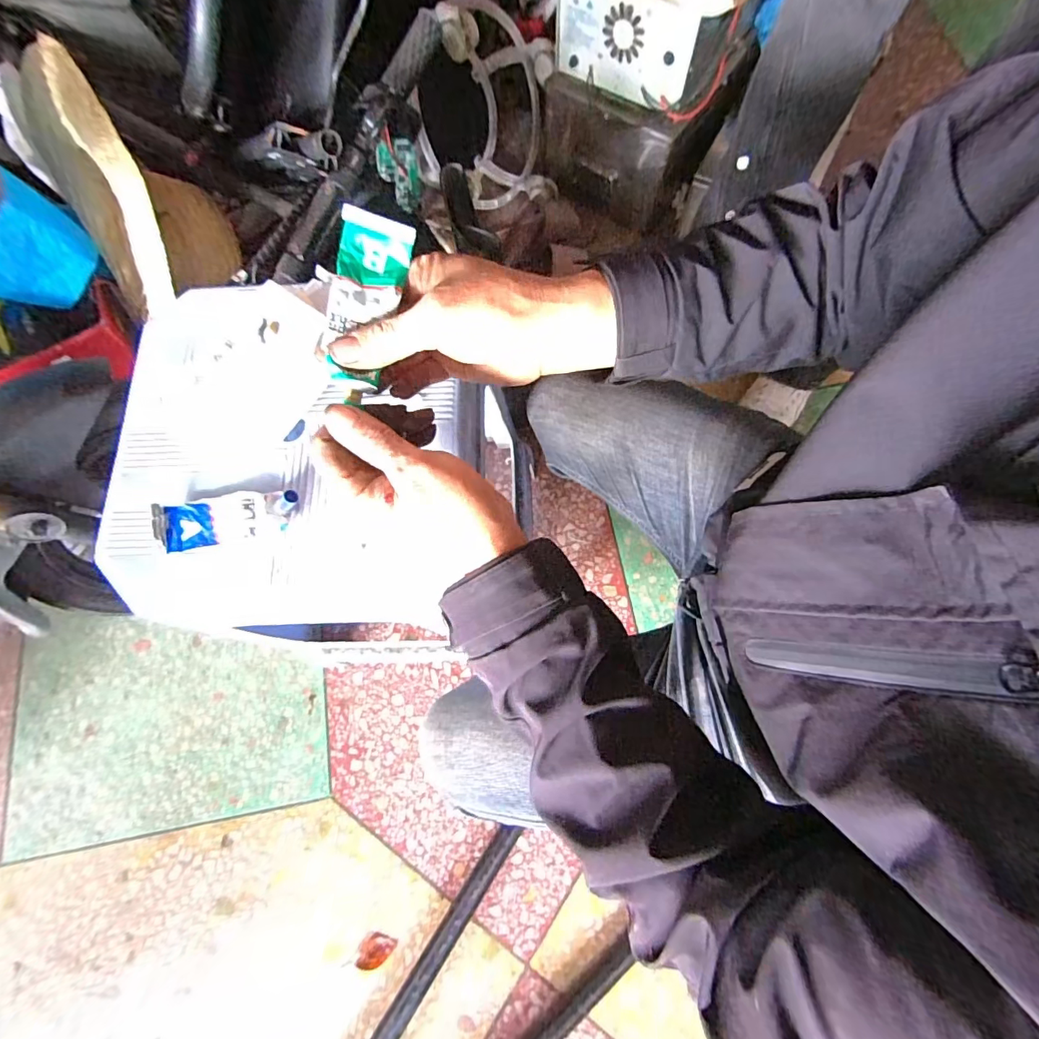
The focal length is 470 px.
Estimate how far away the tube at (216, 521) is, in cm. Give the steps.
Opposite edges: (153, 528), (299, 507)
Real span ≈ 10.7 cm
Span in the image = √((299 - 153)² + (528 - 507)²) = 148 px
Distance from the camera = focal length · real span / span in the image = 470 · 10.7 / 148 = 34.0 cm
